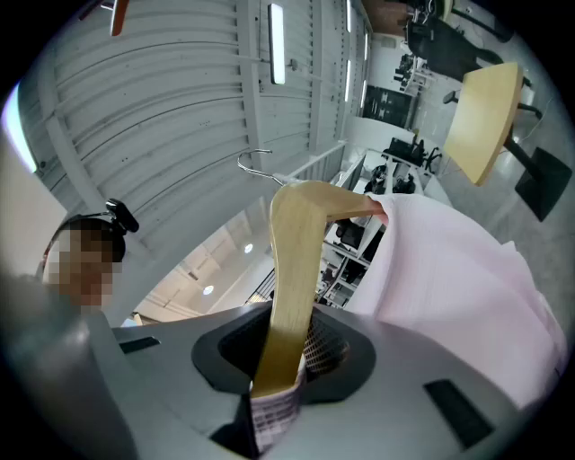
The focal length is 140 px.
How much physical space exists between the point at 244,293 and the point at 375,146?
20.355 ft

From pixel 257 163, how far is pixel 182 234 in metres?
1.449

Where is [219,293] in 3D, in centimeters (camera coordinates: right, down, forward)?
(-172.6, 154.4, 308.8)

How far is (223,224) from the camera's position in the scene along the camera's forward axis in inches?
68.45

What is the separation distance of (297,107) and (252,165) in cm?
156.3

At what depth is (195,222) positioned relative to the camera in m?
1.604

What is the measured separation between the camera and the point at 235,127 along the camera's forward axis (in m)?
1.431

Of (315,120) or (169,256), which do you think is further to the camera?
(315,120)

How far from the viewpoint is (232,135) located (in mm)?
1458

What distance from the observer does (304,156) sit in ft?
9.476

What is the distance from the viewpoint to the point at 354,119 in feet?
11.874

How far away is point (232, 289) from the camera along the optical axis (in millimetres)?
3226

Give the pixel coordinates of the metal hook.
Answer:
(250, 170)

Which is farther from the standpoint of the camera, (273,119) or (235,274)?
(235,274)

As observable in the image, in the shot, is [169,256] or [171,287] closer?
[169,256]

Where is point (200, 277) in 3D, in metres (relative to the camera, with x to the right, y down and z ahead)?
(-1.851, 0.950, 2.545)

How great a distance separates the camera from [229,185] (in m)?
1.829

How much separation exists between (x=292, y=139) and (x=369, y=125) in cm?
336.7
